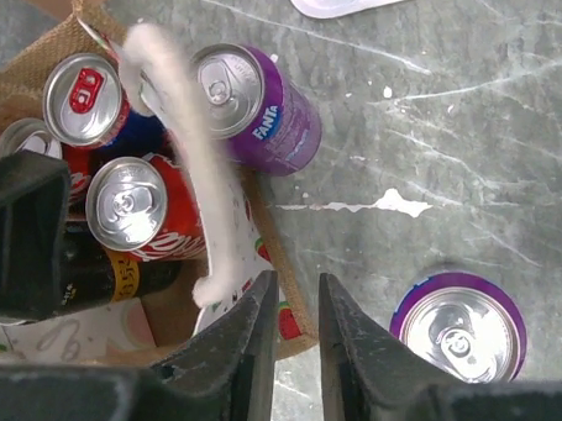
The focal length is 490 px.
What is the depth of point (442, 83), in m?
0.344
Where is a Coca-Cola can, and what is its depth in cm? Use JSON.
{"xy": [141, 214], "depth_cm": 27.1}
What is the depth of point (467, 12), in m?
0.342
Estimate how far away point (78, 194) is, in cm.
29.9
